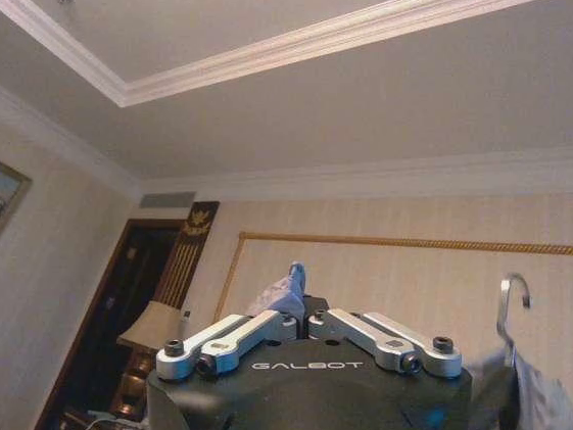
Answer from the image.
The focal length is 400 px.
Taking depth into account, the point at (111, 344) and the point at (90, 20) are 2.63m apart.
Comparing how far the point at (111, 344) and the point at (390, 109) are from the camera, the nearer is the point at (390, 109).
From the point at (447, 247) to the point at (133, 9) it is 2.15m.
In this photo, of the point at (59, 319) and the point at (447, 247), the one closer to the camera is the point at (447, 247).
